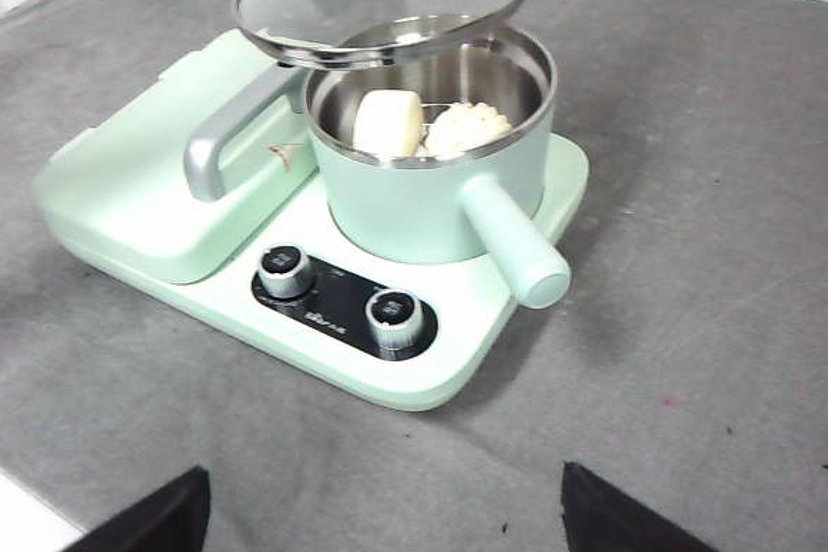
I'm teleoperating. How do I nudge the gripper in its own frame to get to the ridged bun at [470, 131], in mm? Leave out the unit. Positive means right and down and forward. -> (54, -44, 322)
